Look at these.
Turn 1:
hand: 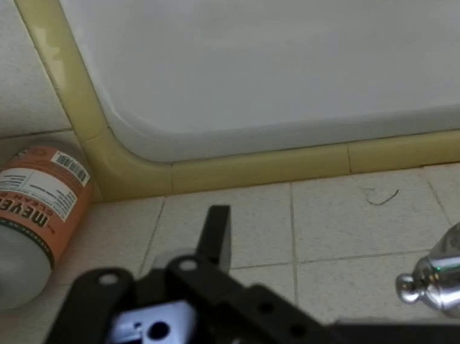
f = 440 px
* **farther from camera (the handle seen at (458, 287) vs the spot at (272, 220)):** the spot at (272, 220)
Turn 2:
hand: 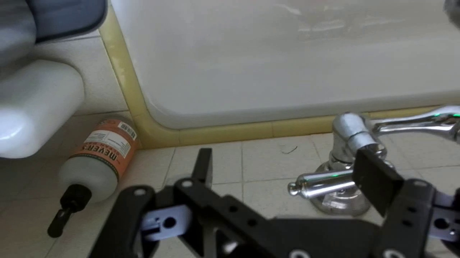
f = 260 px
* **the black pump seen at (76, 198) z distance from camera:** 29.6 centimetres
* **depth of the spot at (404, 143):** 37.4 centimetres
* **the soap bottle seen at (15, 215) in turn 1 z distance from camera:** 29.1 centimetres
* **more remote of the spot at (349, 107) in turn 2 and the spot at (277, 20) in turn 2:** the spot at (349, 107) in turn 2
